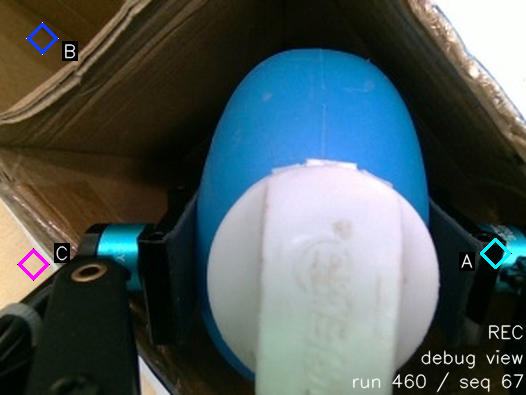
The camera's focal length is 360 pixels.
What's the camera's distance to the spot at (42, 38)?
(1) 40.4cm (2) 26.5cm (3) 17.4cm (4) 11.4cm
3
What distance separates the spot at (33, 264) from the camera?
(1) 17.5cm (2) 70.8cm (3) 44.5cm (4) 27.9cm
4
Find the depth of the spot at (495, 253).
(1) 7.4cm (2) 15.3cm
1
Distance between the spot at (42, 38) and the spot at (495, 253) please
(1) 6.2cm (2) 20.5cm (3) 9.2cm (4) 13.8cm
2
